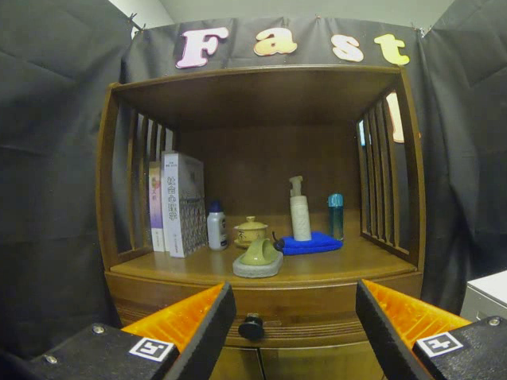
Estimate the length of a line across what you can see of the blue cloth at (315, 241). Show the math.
Real span ~ 11.3 cm
Edges: (284, 245), (336, 239)
Apparent span = sqrt((336 - 284)**2 + (245 - 239)**2) = 52 px
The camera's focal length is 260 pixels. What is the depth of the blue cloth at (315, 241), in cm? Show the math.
Distance = focal length * real span / apparent span = 260 * 11.3 / 52 = 56.5 cm
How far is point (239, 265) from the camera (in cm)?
38.2
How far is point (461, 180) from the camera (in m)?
0.968
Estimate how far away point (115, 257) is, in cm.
37.2
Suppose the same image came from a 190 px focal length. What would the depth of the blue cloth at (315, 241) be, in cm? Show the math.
Distance = focal length * real span / apparent span = 190 * 11.3 / 52 = 41.3 cm
